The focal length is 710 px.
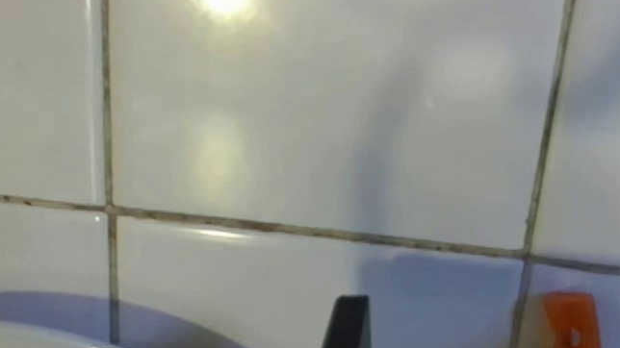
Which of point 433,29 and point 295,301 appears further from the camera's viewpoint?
point 295,301

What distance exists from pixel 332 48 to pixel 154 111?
4.9cm

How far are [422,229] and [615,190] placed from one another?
5.2 cm

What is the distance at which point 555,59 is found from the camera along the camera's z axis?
17.0 cm

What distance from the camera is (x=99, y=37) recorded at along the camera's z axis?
19.0cm

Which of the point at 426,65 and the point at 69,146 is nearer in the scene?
the point at 426,65

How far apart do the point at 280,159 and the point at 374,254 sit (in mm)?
35

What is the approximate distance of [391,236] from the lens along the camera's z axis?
0.188 metres

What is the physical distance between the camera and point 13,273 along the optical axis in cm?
20.9

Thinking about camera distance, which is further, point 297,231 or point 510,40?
point 297,231

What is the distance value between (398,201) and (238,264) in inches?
1.86

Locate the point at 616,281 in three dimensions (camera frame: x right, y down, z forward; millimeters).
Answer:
(82, 29, 178)

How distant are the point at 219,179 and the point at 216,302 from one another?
0.115 feet

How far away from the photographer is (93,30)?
19.0cm

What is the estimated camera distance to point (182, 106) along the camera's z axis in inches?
7.48

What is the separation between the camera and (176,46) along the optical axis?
18.7 centimetres

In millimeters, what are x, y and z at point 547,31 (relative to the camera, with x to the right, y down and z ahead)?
(58, -35, 169)

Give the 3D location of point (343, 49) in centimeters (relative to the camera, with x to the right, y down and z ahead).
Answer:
(0.9, -3.1, 17.9)

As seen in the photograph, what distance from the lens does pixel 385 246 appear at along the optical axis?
0.188 m

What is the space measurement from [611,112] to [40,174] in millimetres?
149

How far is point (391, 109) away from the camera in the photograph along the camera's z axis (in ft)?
0.590
